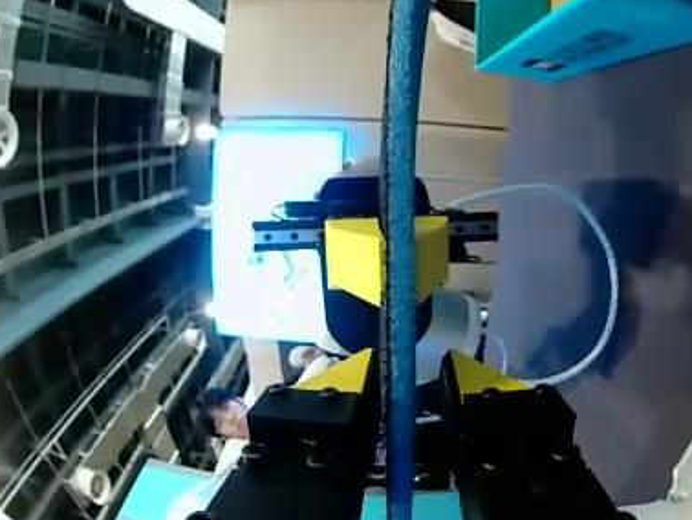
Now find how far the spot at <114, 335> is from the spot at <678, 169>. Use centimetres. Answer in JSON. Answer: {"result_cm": 661.4}
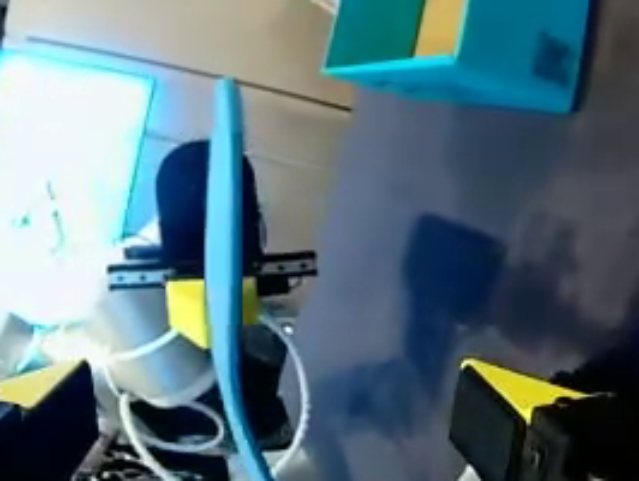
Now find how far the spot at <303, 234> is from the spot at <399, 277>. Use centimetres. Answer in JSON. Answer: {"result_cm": 161.0}
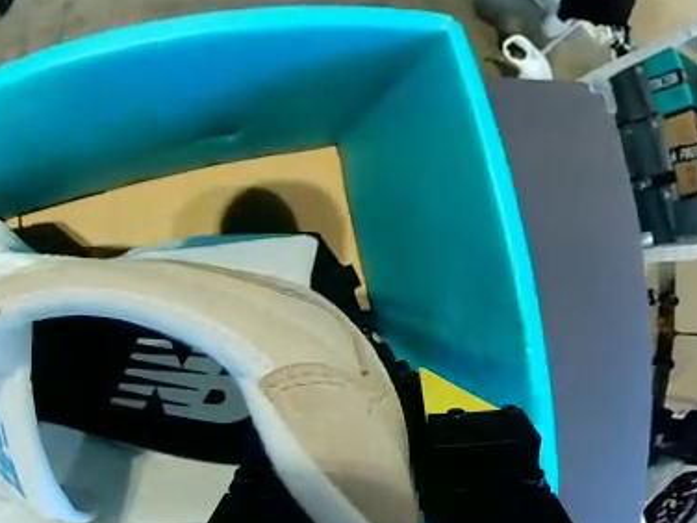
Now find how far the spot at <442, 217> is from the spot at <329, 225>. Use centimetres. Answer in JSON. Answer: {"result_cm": 10.4}
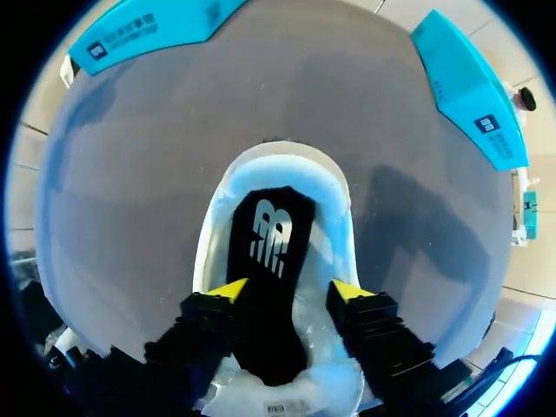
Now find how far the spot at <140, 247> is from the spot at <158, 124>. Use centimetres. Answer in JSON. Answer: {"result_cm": 14.6}
